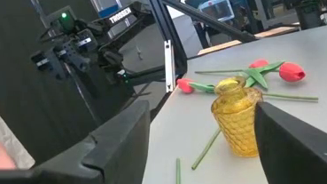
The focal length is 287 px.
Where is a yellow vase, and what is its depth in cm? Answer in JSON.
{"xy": [238, 114], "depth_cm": 36.4}
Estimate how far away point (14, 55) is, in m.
2.133
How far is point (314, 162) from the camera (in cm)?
6.8
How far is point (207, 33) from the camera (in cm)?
290.6
